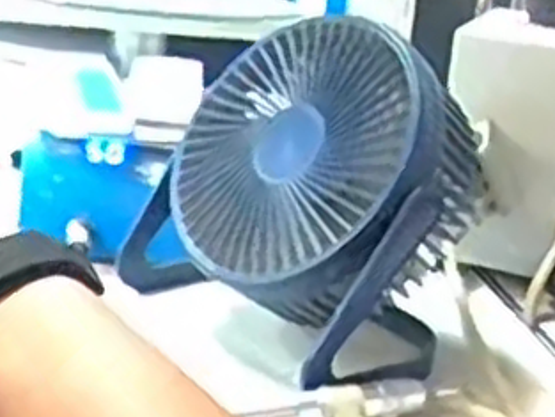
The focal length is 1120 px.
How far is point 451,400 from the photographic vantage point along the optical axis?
0.57 meters

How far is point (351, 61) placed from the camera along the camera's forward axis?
610 mm

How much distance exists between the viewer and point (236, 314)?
0.65 m

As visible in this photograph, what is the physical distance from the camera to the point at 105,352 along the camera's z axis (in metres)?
0.35

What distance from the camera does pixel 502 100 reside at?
71.3 cm

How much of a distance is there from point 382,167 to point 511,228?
0.667ft

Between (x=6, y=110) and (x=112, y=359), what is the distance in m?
0.52

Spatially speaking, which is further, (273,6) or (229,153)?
(273,6)

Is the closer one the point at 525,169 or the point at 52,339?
the point at 52,339

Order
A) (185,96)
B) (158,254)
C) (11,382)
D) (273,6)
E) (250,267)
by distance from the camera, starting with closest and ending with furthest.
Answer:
1. (11,382)
2. (250,267)
3. (158,254)
4. (185,96)
5. (273,6)

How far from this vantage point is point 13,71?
82.6 cm

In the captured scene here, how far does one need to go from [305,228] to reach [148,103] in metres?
0.25

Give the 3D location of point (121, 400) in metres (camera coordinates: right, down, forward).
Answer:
(-0.045, 0.056, 0.328)

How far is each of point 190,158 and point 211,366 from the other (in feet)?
0.39

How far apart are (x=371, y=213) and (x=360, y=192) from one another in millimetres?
21

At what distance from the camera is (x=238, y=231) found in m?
0.61

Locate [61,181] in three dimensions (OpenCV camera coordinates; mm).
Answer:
(-136, -17, 709)

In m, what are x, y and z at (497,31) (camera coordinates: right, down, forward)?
(0.159, -0.129, 0.804)

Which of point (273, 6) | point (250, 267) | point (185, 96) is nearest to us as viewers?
point (250, 267)

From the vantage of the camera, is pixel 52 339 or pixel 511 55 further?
pixel 511 55

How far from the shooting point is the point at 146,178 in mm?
719

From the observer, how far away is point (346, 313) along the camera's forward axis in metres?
0.55

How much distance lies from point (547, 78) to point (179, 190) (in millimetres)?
243
